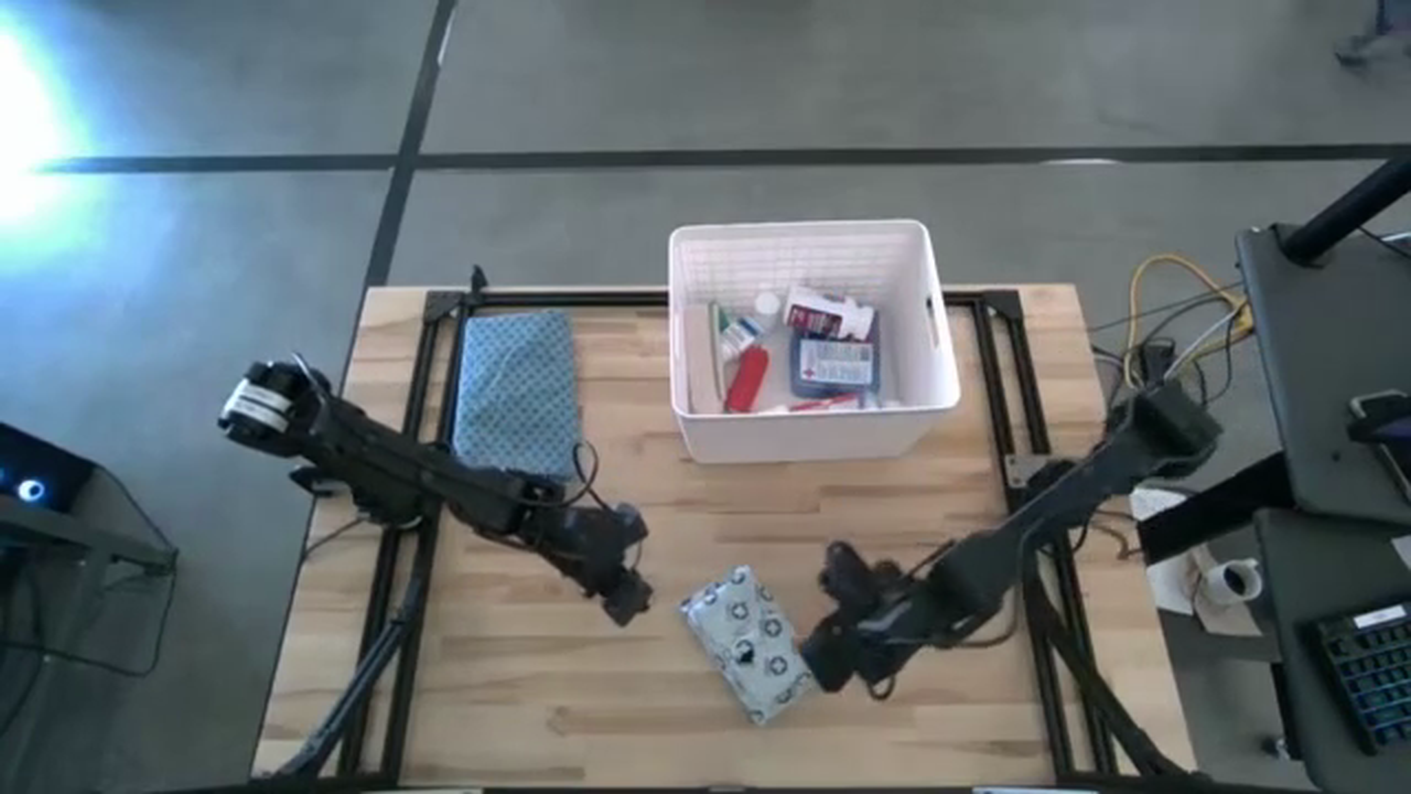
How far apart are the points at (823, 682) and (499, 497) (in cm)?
40.2
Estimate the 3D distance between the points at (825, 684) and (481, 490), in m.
0.42
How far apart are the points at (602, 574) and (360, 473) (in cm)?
31.5
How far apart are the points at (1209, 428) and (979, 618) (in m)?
0.28
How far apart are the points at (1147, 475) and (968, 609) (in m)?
0.20
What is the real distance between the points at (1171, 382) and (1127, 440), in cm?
9.5
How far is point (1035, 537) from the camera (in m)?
0.66
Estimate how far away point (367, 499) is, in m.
0.88
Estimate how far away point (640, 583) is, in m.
0.79
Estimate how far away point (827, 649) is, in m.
0.76
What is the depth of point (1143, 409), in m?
0.68
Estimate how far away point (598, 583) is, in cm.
83.2
